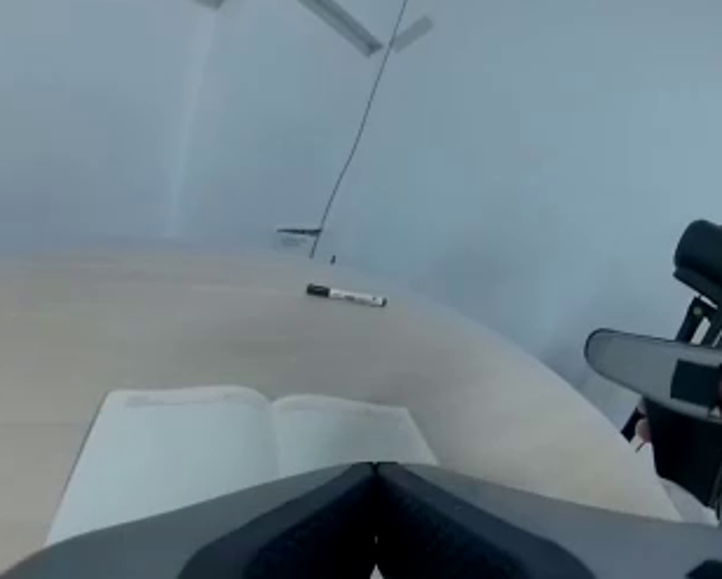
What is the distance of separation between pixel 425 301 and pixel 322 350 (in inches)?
14.44

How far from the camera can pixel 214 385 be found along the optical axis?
1.080ft

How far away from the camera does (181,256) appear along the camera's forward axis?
2.041 feet

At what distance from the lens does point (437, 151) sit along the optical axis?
4.475ft

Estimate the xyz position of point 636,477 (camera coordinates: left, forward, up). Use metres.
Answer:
(-0.338, 0.336, -0.232)

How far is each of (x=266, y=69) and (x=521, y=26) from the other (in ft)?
3.23

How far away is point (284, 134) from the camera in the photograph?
3.784 ft

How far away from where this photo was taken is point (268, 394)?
1.111ft

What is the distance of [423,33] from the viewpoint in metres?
1.28

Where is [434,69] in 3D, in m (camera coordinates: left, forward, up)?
(-0.301, 1.296, 0.910)

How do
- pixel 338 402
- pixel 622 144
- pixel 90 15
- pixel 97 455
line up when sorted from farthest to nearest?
pixel 622 144 > pixel 90 15 > pixel 338 402 > pixel 97 455

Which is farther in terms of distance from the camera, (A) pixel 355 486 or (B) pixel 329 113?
(B) pixel 329 113

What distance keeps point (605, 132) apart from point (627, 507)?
4.156 ft

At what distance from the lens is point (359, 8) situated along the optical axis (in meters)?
1.06

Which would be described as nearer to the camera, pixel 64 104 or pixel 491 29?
pixel 64 104

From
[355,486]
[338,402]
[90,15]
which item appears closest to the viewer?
[355,486]

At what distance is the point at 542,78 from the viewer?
112.0 centimetres

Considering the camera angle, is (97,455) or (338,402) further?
(338,402)

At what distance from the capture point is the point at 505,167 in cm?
125.6

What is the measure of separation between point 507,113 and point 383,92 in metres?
0.54

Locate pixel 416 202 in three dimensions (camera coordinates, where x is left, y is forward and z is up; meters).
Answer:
(-0.231, 1.449, 0.367)

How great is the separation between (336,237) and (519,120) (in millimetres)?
919

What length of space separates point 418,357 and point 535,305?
100.1cm
